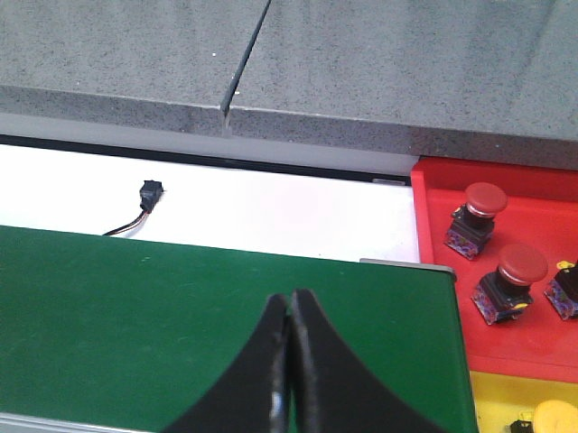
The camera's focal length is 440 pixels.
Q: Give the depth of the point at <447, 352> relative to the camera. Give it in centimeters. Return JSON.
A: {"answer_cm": 31.3}
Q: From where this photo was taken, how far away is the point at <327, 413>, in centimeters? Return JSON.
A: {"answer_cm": 6.4}
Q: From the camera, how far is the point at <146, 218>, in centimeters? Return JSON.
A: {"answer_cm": 47.9}
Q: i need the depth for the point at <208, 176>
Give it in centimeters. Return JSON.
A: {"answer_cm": 52.8}
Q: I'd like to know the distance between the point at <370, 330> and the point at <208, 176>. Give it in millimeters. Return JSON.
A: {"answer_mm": 289}
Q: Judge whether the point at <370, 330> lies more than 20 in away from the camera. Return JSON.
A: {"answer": false}
